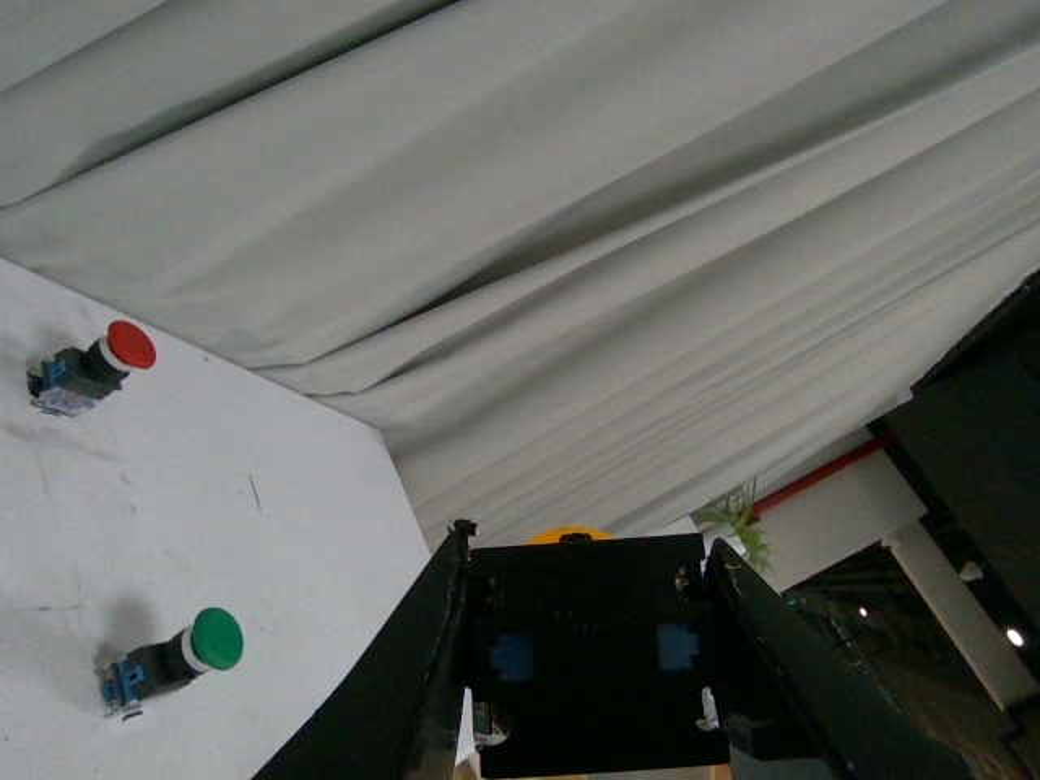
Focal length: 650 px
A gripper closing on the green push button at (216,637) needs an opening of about 31 millimetres.
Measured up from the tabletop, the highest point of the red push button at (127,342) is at 75 millimetres.
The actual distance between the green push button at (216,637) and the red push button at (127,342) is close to 212 millimetres.
